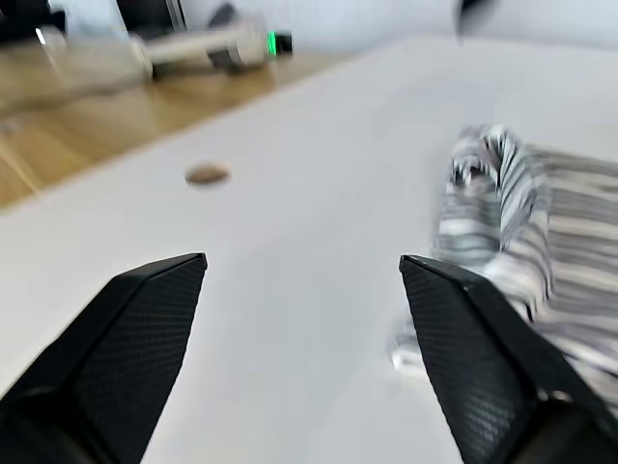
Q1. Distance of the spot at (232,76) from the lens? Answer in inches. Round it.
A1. 24 inches

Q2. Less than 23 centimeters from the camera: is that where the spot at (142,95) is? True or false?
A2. false

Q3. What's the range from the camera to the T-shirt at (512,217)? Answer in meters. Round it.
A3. 0.20 meters

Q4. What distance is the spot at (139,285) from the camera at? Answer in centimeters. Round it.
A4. 7 centimeters

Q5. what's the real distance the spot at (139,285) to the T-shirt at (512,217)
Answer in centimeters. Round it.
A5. 23 centimeters

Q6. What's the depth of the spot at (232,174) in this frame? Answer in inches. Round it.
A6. 12 inches

